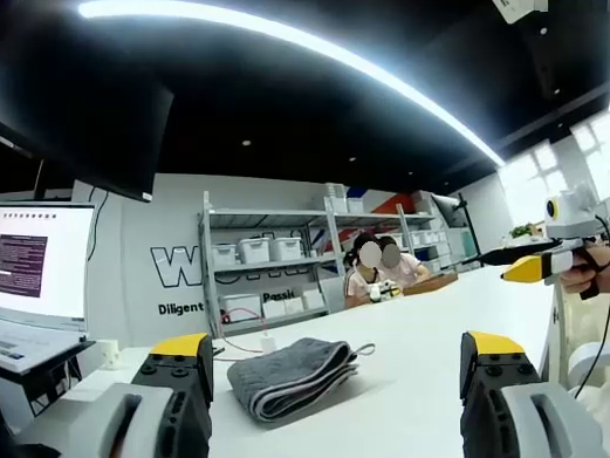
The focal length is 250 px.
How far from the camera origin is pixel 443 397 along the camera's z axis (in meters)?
0.207

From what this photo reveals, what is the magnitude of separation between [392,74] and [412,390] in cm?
239.8

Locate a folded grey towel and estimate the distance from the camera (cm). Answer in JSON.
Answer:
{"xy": [294, 377], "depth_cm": 29.2}

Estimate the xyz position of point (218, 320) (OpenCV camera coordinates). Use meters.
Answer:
(-0.787, 0.803, 2.011)

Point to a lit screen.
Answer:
(36, 261)

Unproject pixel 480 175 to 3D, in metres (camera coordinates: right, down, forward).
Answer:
(4.195, -1.321, 4.783)

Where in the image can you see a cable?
(268, 343)

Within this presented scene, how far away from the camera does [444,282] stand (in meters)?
1.315

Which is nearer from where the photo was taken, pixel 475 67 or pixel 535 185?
pixel 475 67

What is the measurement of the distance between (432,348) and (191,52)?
2426mm

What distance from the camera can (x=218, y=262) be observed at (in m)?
2.336

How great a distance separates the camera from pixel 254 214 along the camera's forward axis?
2.643 metres

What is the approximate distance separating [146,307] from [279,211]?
73.08 inches

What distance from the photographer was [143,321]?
6.907 ft

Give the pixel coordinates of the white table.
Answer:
[423,441]

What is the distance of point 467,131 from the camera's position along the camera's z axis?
289.3 cm

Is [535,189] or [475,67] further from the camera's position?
[535,189]

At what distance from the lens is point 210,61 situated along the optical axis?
1.702m

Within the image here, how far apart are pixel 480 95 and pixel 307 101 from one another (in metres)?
2.473

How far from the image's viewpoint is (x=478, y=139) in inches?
123.64

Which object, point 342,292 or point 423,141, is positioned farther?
point 423,141
